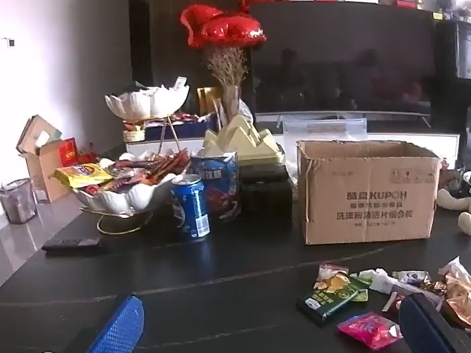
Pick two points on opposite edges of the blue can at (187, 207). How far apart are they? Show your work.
True size ≈ 5.9 cm
Edges: (173, 209), (206, 205)
Apparent size = √((206 - 173)² + (209 - 205)²) = 33 px
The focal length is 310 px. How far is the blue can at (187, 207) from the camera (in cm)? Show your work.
Distance = focal length · true size / apparent size = 310 · 5.9 / 33 = 55.4 cm
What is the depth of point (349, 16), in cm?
154.8
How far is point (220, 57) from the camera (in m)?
1.61
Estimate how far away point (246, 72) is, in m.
1.72
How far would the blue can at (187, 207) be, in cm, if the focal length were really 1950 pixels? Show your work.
Distance = focal length · true size / apparent size = 1950 · 5.9 / 33 = 348.6 cm
